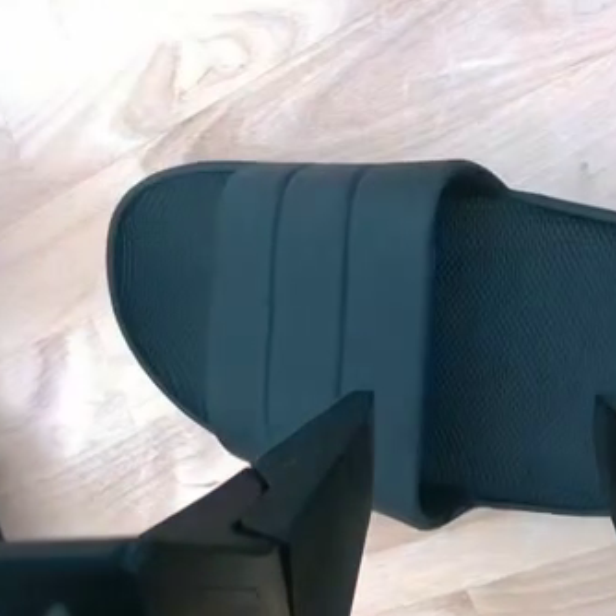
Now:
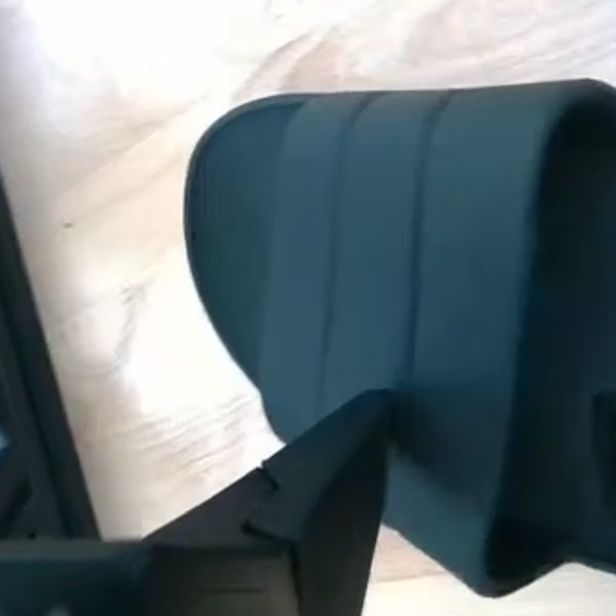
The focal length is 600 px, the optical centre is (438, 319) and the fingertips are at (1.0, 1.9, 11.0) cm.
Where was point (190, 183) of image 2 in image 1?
[113, 241]
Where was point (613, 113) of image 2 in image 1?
[479, 181]
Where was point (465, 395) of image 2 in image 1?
[387, 395]
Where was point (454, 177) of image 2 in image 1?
[373, 233]
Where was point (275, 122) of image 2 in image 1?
[209, 186]
